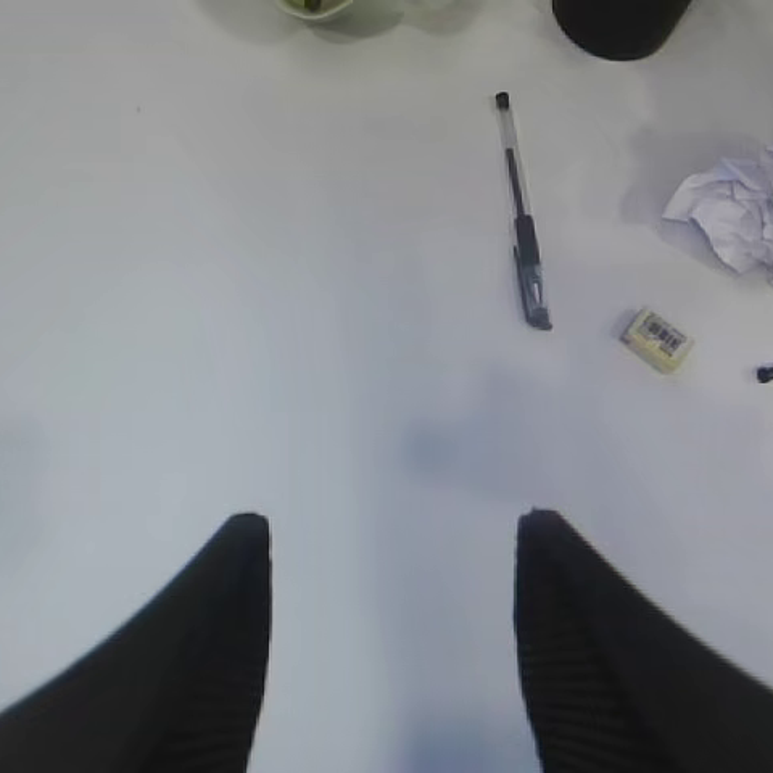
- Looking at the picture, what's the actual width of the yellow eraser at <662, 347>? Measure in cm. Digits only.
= 2.2
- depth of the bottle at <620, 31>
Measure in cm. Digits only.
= 47.6
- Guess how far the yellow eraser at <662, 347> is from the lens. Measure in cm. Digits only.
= 42.1
